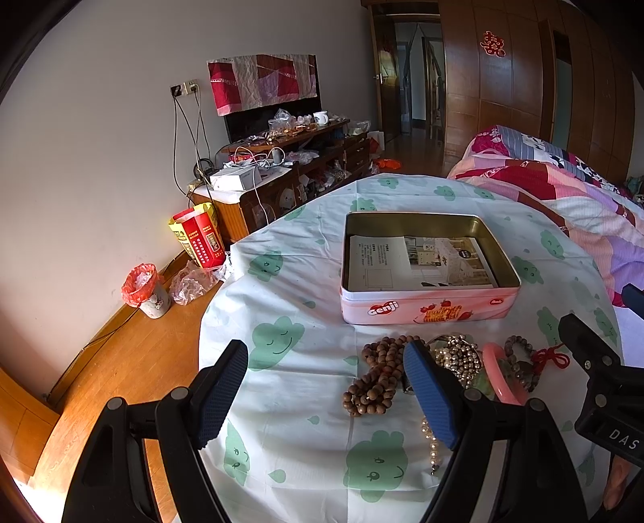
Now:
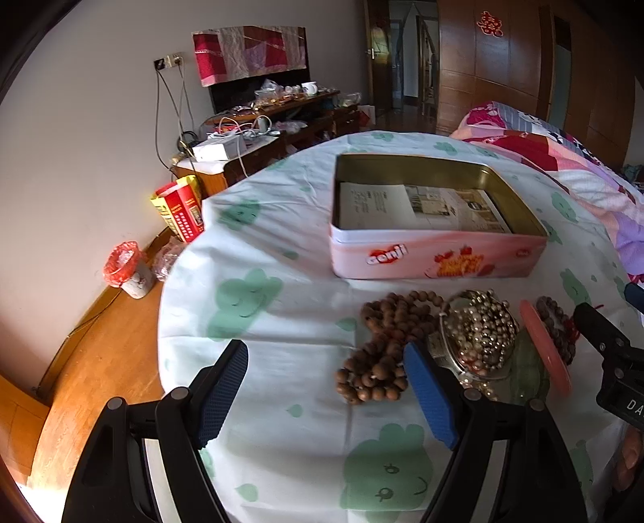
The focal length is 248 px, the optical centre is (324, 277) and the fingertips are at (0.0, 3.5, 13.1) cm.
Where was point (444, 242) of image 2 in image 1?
[428, 298]
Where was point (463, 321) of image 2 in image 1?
[439, 358]
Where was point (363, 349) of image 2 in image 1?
[361, 379]
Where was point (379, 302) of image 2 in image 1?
[376, 344]
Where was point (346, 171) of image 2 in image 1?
[355, 227]
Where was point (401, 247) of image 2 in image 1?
[394, 303]
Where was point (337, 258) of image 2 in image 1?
[345, 309]
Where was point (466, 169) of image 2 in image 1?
[459, 220]
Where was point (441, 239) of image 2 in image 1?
[425, 296]
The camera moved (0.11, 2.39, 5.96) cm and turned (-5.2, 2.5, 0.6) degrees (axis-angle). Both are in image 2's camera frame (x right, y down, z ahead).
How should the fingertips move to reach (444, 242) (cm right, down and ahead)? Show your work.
Match in image 1: (428, 298)
Lens distortion: too large to triangulate
Estimated depth ~ 15.9 cm
Right of the camera ~ 8.4 cm
Down from the camera ~ -2.4 cm
Offset = (right, down, depth) - fingertips = (8.4, -2.4, 15.9) - (0.0, 3.5, 13.1) = (8.4, -5.9, 2.8) cm
Between the fingers? no
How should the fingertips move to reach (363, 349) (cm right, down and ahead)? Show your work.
Match in image 1: (361, 379)
Lens distortion: too large to triangulate
Estimated depth ~ 12.4 cm
Right of the camera = (x - centre x) * depth / focal length = (363 - 324) * 12.4 / 248 = 2.0 cm
Down from the camera = (y - centre y) * depth / focal length = (349 - 277) * 12.4 / 248 = 3.6 cm
Offset = (right, down, depth) - fingertips = (2.0, 3.6, 12.4) - (0.0, 3.5, 13.1) = (2.0, 0.1, -0.7) cm
Between the fingers? maybe
